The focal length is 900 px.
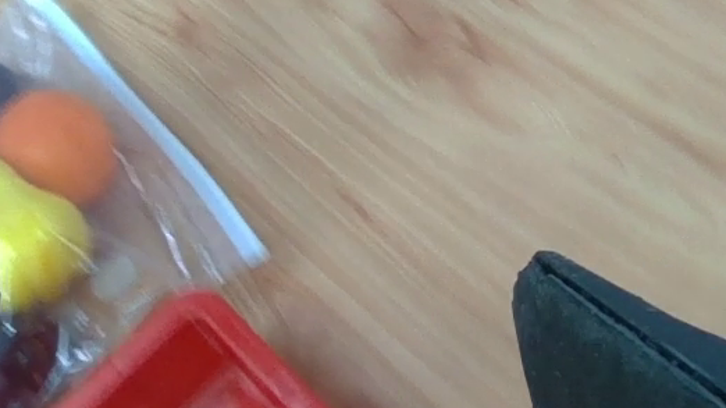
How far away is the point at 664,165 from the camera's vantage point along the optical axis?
511 mm

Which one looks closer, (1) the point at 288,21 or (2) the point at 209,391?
(2) the point at 209,391

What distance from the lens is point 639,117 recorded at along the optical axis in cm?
52.6

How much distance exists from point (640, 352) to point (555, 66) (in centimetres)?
46.1

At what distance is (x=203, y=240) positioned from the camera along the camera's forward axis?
1.767 ft

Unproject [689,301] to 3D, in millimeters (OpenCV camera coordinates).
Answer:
(163, 49, 480)

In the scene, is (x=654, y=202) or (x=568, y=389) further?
(x=654, y=202)

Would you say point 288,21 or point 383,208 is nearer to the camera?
point 383,208

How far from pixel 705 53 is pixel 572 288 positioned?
0.45 meters

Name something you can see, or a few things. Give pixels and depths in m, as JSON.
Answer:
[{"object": "zipper", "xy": [159, 137], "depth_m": 0.574}]

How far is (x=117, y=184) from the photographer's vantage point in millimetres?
564

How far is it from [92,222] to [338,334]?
17.7 centimetres

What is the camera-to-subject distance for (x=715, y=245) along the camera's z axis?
489mm

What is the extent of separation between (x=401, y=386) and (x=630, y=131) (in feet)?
0.63

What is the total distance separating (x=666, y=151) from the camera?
1.691 ft

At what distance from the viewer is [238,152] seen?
1.835 feet

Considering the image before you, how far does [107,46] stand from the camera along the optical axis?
24.09 inches

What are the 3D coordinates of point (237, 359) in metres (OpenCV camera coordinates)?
(-0.063, 0.077, 0.445)
